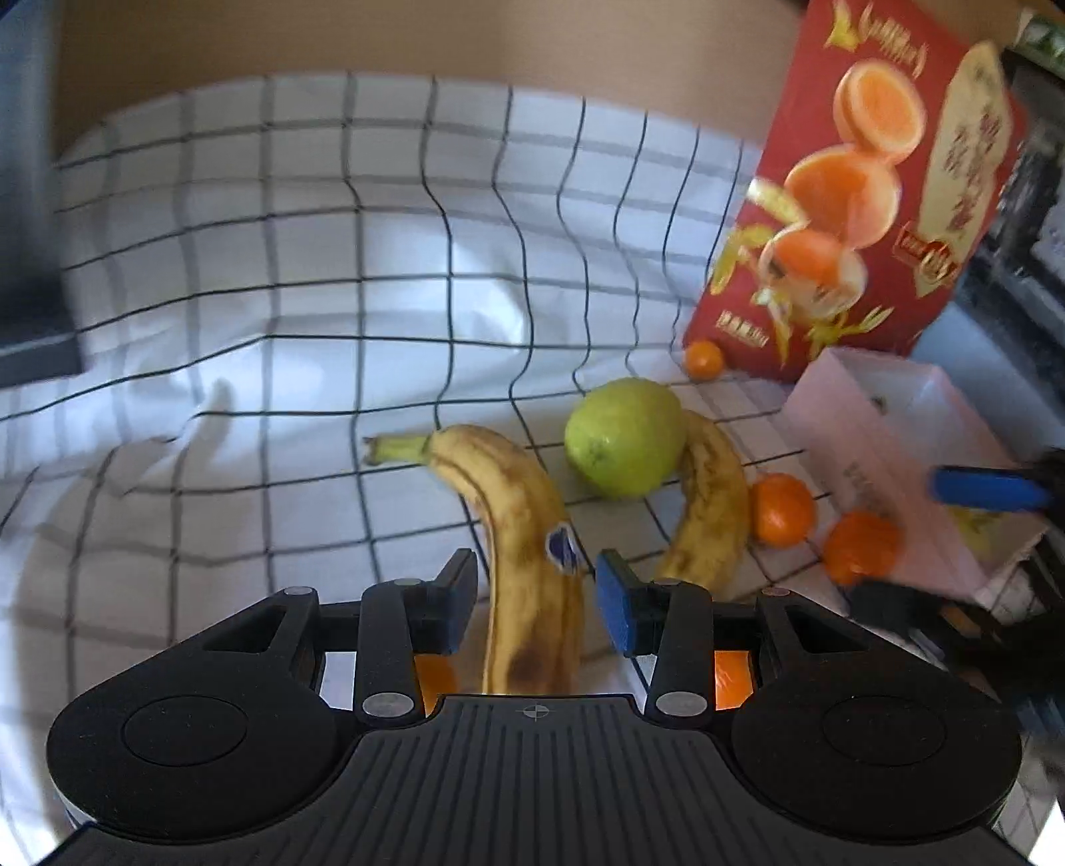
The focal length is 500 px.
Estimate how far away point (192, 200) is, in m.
0.182
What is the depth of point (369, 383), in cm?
23.4
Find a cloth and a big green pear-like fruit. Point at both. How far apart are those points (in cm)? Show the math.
Cloth: at (301, 266), depth ~ 22.3 cm
Big green pear-like fruit: at (626, 431), depth ~ 22.1 cm
Offset across the image ~ 18.1 cm
Depth offset = 22.3 - 22.1 = 0.2 cm
Distance = sqrt(offset across the image**2 + depth offset**2) = sqrt(18.1**2 + 0.2**2) = 18.1 cm
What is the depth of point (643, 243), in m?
0.345
